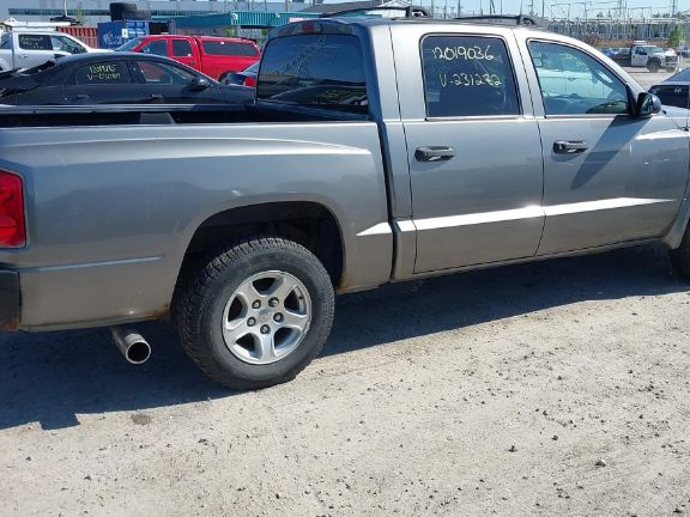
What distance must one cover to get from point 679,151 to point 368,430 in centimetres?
313

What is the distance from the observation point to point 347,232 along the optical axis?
4.38 meters

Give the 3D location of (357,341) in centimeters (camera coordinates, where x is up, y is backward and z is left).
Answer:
(-51, -507, -8)

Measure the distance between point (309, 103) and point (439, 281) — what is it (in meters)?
1.82

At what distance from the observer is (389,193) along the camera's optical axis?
4.45 meters

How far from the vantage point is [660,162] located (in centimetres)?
548

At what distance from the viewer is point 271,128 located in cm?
416

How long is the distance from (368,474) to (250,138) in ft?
5.58

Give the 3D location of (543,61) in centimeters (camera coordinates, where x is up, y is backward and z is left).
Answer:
(124, -513, -125)

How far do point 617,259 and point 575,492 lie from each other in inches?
151

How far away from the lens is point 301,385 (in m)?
4.44

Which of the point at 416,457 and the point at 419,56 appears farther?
the point at 419,56

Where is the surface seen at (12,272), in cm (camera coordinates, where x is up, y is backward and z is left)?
(-6, -364, 144)

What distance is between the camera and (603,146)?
522 cm

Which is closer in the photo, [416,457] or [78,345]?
[416,457]

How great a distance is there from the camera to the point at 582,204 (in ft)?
17.0

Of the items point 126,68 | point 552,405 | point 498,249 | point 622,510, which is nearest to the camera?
point 622,510

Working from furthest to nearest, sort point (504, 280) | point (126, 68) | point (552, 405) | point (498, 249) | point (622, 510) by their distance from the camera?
point (126, 68) → point (504, 280) → point (498, 249) → point (552, 405) → point (622, 510)

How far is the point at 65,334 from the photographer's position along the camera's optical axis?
16.9 feet

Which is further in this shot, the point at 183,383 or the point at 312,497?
the point at 183,383

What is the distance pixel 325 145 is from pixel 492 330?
5.71 feet

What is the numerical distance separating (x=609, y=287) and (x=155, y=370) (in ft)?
11.0

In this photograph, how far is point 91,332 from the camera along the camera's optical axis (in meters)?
5.21
